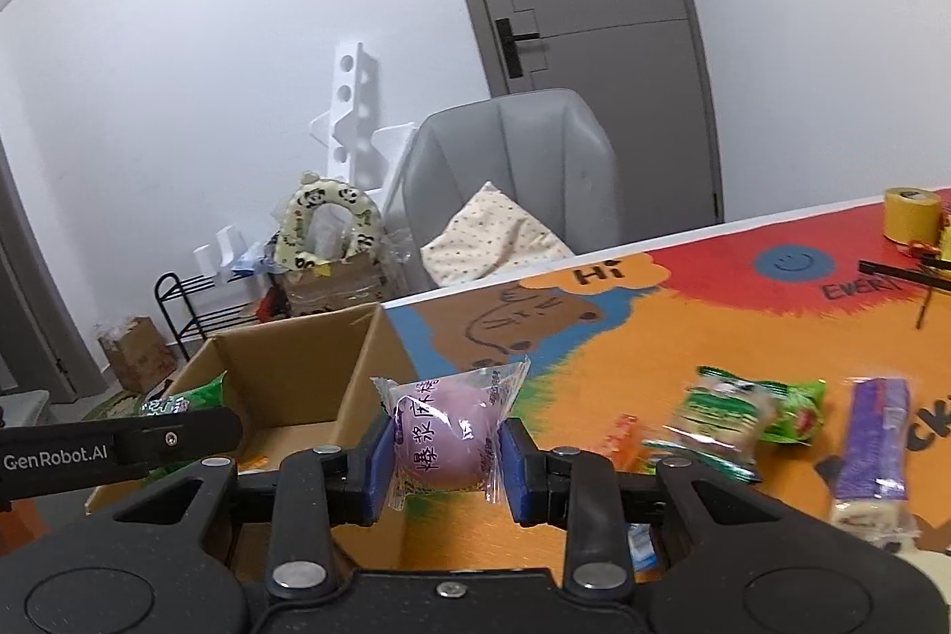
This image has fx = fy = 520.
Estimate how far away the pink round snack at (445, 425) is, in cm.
14.8
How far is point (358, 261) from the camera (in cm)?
183.0
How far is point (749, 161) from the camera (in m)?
1.606
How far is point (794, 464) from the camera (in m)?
0.254
